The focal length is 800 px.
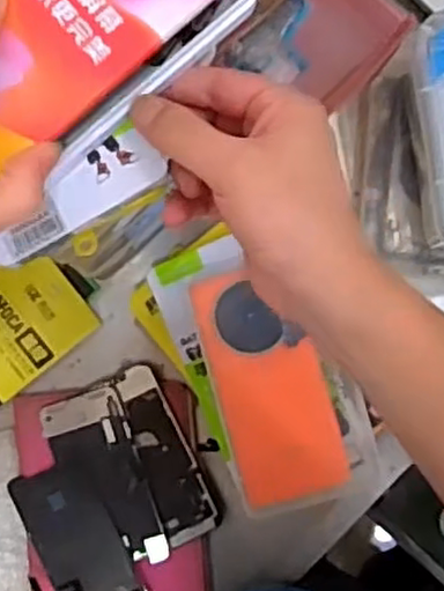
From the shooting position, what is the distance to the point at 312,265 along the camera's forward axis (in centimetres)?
33.8

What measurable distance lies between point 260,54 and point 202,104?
251mm

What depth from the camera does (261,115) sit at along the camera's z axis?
360 millimetres

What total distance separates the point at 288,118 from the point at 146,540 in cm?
39.6

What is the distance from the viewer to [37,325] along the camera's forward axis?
0.659 metres

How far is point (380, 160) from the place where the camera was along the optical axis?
2.185 ft

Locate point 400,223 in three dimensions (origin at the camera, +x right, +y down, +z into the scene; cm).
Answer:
(14.6, -5.8, 66.0)

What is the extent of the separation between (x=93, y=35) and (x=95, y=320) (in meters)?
0.356

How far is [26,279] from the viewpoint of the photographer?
2.155 feet

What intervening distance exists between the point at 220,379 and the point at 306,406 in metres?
0.063

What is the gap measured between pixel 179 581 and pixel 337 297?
375mm

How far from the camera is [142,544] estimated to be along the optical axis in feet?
2.065

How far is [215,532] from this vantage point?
0.655m

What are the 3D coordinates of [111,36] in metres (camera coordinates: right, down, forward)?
(-0.047, -0.109, 0.340)

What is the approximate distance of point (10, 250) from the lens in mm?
381

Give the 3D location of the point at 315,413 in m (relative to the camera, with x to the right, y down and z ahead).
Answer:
(0.064, 0.082, 0.556)

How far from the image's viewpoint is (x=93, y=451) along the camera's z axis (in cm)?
63.4
